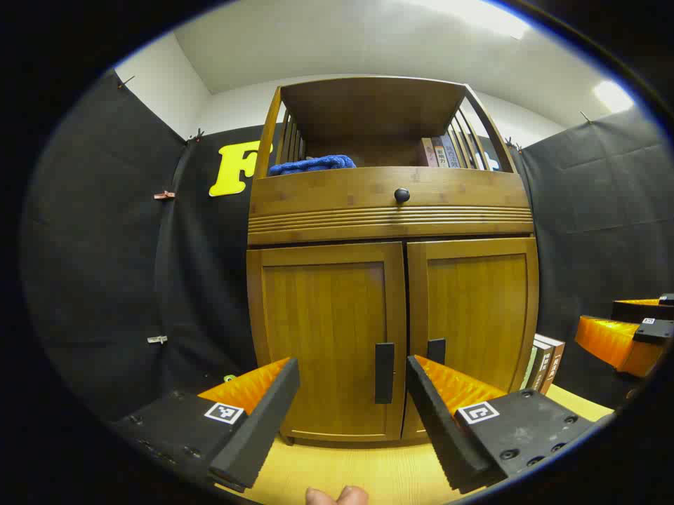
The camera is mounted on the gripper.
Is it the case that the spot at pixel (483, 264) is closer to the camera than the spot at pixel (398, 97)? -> yes
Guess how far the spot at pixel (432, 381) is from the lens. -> 9.8 centimetres
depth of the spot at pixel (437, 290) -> 34.2 centimetres
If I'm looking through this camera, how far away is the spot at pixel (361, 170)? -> 38.8 centimetres
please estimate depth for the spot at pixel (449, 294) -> 33.8 centimetres
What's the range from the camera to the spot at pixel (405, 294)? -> 35.3 centimetres
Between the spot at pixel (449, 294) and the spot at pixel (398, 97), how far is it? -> 67.6 centimetres
